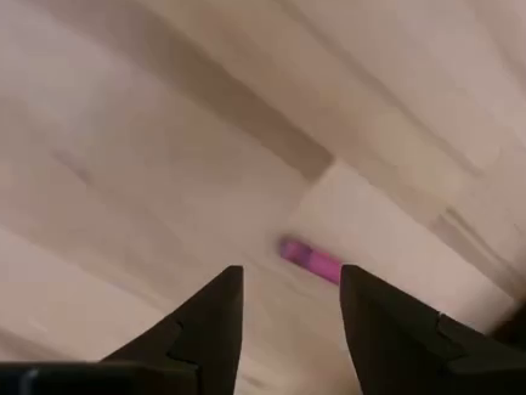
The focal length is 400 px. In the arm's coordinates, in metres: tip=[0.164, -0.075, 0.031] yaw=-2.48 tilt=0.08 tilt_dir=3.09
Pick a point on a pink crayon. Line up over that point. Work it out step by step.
Pink crayon: pixel (298, 252)
Spot straight below the gripper: (278, 213)
Error right in the image ≈ 0.008 m
Error up in the image ≈ -0.018 m
Image right, in the arm's axes = (cos(yaw), sin(yaw)) = (cos(-2.48), sin(-2.48)) = (-0.789, -0.614)
Image up, in the arm's axes = (-sin(yaw), cos(yaw)) = (0.614, -0.789)
Move = error right × image right + error up × image up = 0.008 × (-0.789, -0.614) + (-0.018) × (0.614, -0.789) = (-0.017, 0.009) m
Goal = tip + move = (0.164, -0.075) + (-0.017, 0.009) = (0.147, -0.066) m
Distance to move = √((-0.017)² + 0.009²) = 0.019 m
Lined up before moving (within 0.02 m)? 0.019 < 0.02, so yes
